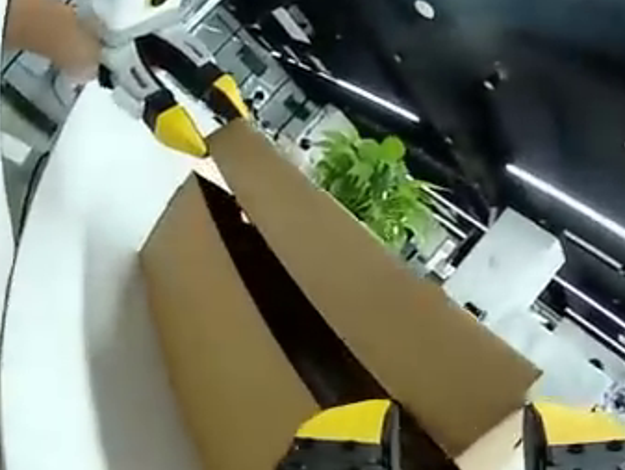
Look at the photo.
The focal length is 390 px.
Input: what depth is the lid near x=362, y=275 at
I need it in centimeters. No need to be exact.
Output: Estimated at 15 centimeters.
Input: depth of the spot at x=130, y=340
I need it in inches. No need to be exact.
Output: Approximately 9 inches.
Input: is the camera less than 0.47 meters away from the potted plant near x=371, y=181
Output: nope
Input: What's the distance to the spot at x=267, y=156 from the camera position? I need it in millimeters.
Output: 251 millimeters.
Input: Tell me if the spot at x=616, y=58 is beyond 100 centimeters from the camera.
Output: yep
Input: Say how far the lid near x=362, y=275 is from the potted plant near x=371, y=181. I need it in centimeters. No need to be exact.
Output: They're about 73 centimeters apart.
